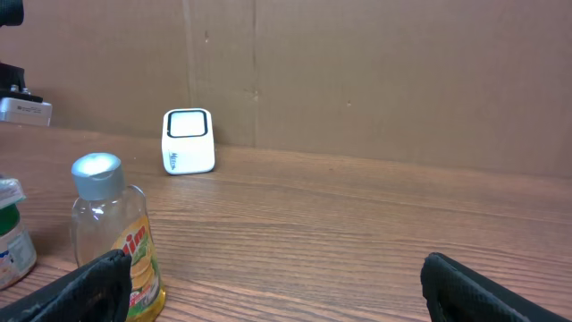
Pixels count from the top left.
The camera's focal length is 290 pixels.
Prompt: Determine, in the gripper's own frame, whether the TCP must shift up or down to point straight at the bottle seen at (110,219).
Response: It's down.

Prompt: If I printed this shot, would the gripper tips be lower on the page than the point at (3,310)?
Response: No.

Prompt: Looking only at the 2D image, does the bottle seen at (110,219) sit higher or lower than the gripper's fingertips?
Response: The bottle seen at (110,219) is higher in the 2D image.

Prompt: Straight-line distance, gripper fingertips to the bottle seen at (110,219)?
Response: Something like 175 millimetres.

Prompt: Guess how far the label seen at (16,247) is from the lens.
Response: The depth is 293 millimetres.

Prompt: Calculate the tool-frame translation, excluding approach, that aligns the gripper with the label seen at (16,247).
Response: Go 273 millimetres to the left and 132 millimetres down.

